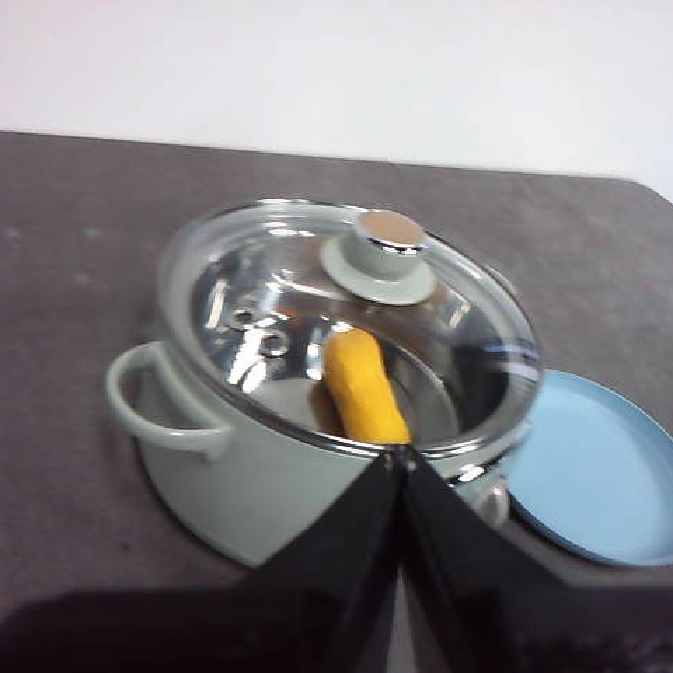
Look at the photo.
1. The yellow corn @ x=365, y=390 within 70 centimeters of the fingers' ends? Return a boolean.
True
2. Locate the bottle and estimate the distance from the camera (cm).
Not in frame
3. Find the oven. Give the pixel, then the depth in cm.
Not found
